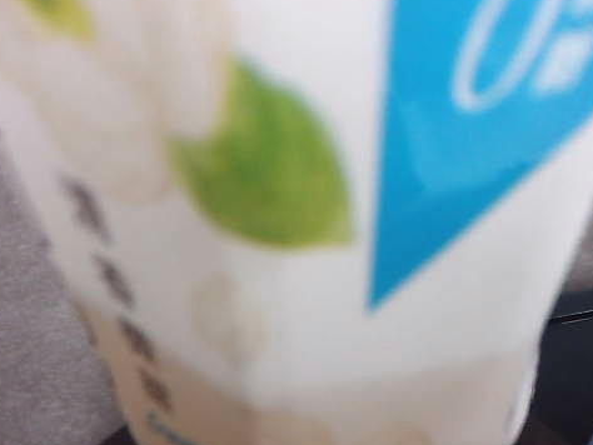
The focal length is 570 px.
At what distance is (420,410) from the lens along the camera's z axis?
58 mm

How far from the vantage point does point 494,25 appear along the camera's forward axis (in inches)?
1.55

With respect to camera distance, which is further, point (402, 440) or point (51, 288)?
point (51, 288)

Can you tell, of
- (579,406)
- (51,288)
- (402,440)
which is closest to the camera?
(402,440)

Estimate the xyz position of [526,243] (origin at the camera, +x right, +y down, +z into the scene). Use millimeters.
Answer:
(20, 2, 49)

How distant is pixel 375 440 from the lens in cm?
6.0

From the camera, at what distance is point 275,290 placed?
0.048 m

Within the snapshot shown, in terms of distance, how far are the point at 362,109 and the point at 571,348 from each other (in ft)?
0.688

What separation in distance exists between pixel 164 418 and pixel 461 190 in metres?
0.042

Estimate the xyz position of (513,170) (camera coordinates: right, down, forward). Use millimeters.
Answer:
(18, -4, 45)

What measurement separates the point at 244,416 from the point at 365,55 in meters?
0.037

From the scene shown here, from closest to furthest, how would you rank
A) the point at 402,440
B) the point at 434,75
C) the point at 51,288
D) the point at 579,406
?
the point at 434,75, the point at 402,440, the point at 579,406, the point at 51,288

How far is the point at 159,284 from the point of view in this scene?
51mm

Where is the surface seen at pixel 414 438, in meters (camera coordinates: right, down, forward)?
(0.013, 0.024, 0.061)

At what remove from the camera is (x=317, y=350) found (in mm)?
52

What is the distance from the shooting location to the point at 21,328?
0.224 meters

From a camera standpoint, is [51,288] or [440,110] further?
[51,288]

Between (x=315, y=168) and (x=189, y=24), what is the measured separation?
0.042 feet

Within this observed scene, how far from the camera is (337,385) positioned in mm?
54

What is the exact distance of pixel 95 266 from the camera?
0.053 m

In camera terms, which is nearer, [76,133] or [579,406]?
[76,133]
